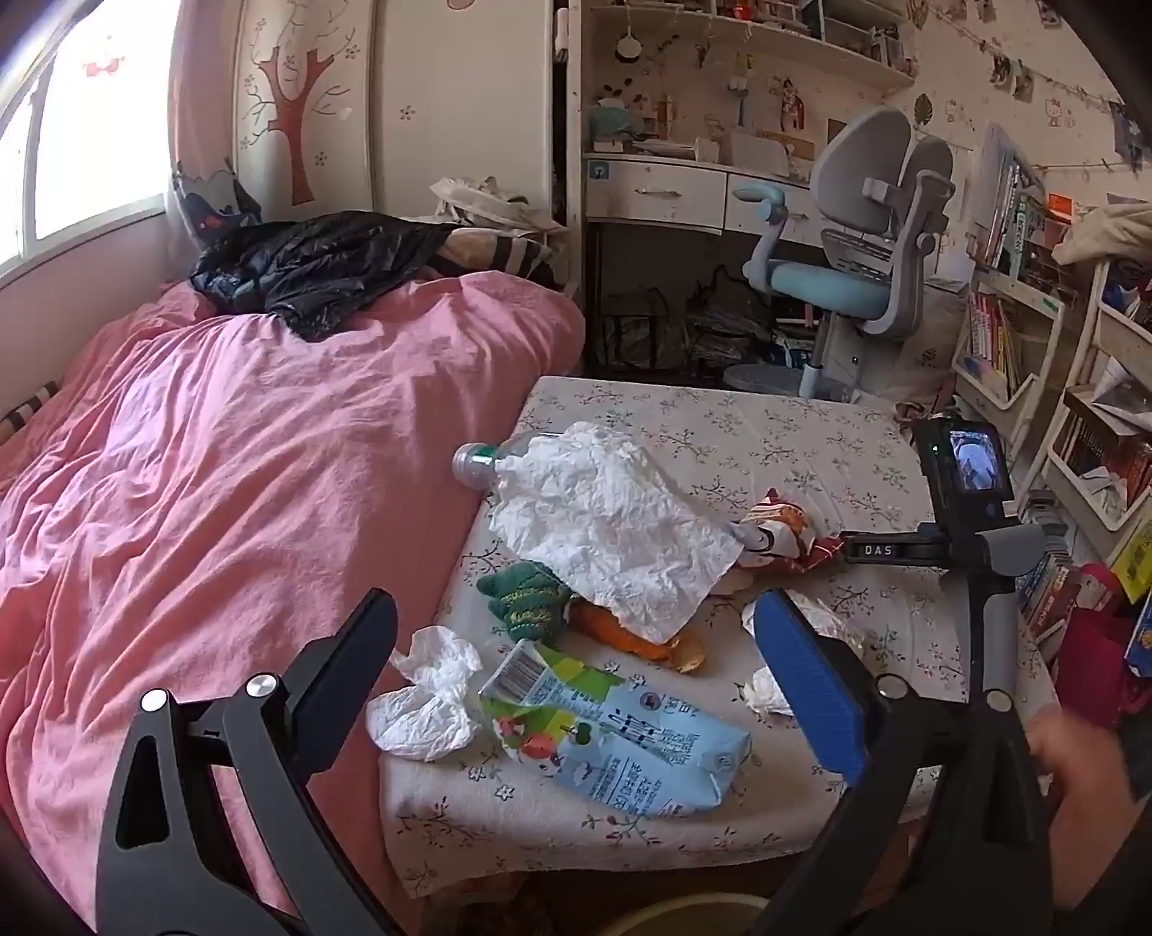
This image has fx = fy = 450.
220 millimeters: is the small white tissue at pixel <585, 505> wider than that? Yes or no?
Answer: No
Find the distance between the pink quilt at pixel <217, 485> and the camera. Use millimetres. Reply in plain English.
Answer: The z-distance from the camera to the pink quilt is 265 millimeters.
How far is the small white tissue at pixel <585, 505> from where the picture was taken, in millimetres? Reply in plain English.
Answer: In this image, the depth of the small white tissue at pixel <585, 505> is roughly 271 millimeters.
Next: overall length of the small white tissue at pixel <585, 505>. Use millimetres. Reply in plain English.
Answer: The overall length of the small white tissue at pixel <585, 505> works out to 150 millimeters.
